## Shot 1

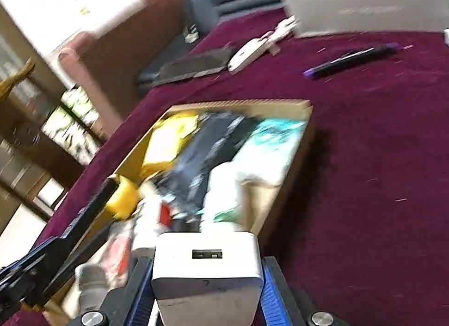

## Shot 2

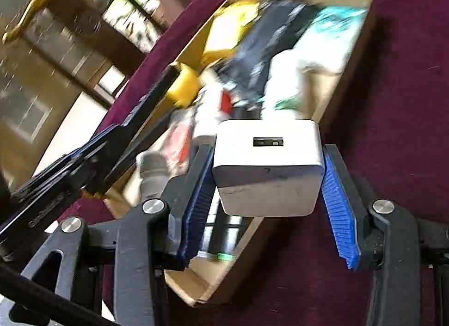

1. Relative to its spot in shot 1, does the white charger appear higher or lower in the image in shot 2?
Higher.
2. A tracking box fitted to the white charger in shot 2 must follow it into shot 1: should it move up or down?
Down.
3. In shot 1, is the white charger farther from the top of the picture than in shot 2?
Yes.
